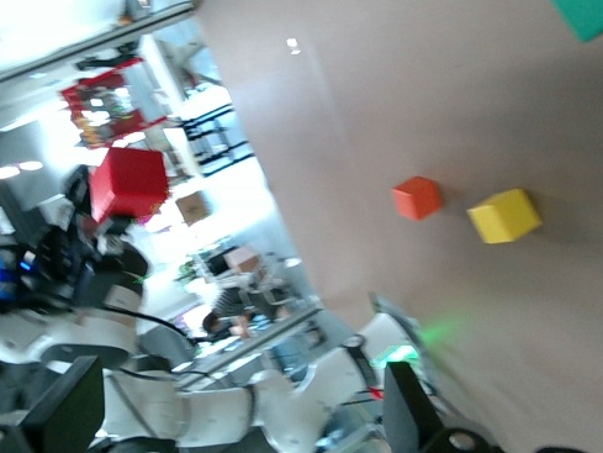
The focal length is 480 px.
(1) Does the orange cube at (418, 198) lie within pixel columns width / 2 to width?
Solution: yes
(2) Turning the camera which way, left or right, would fail to move the yellow cube at (503, 217) toward the centre of the frame?
Solution: left
(3) If the camera pans right, does the orange cube at (418, 198) leave the frame earlier or later than whatever is at the centre right now?
Solution: later
